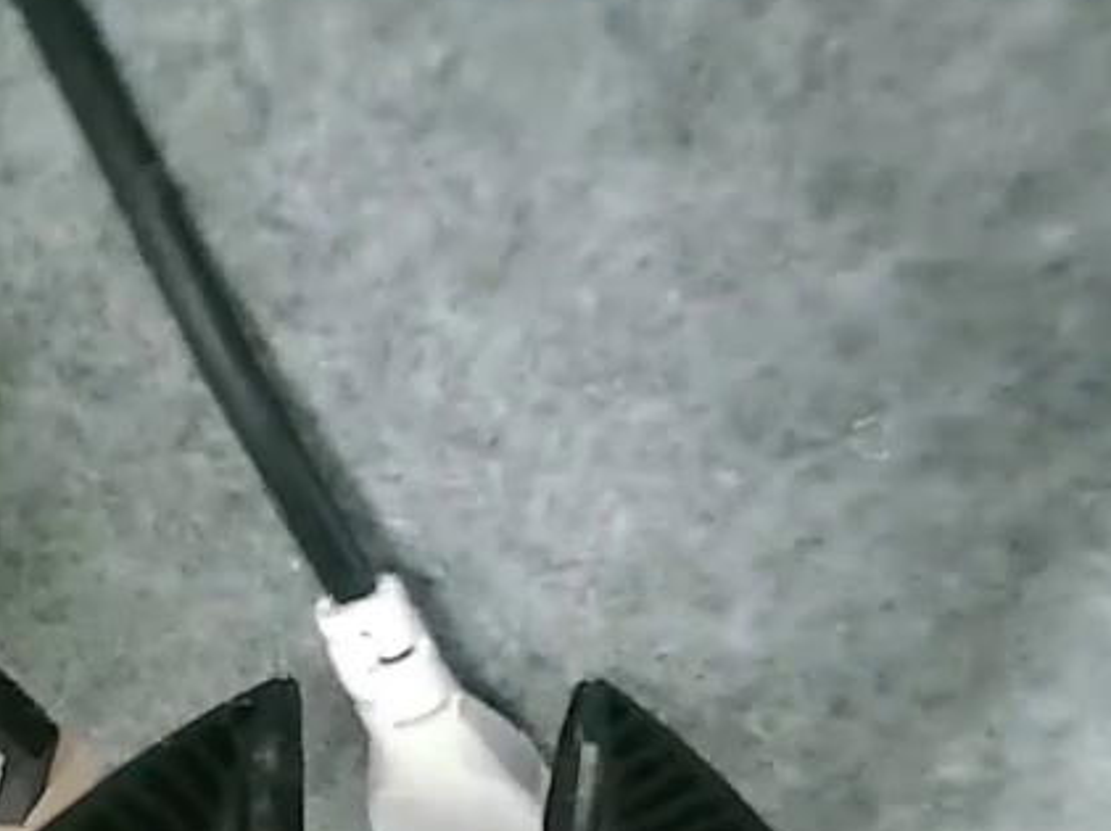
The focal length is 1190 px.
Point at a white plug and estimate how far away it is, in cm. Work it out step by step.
Pixel: (457, 782)
Edges: (371, 787), (536, 749)
Apparent size = √((536 - 371)² + (787 - 749)²) = 169 px
Actual size ≈ 1.9 cm
Distance from the camera = focal length · actual size / apparent size = 1190 · 1.9 / 169 = 13.4 cm
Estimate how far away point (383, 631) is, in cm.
12.0
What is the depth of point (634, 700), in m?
0.124
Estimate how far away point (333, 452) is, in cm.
11.7
